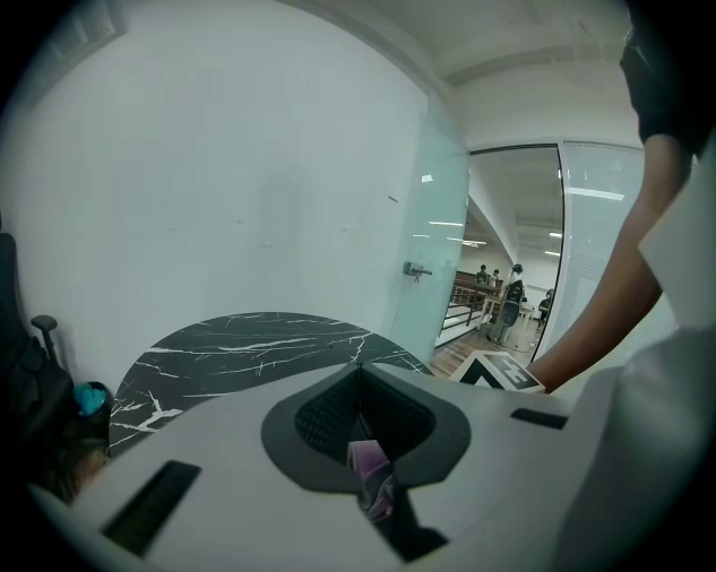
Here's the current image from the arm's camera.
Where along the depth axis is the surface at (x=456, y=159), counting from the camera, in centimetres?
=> 117.5 cm
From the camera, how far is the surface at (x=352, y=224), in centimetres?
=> 84.7 cm
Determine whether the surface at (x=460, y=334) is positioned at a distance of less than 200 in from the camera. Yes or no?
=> yes
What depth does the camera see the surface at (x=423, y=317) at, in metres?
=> 1.348 m
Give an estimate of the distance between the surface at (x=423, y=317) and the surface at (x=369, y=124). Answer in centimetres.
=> 139.8 cm
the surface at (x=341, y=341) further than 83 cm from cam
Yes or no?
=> no
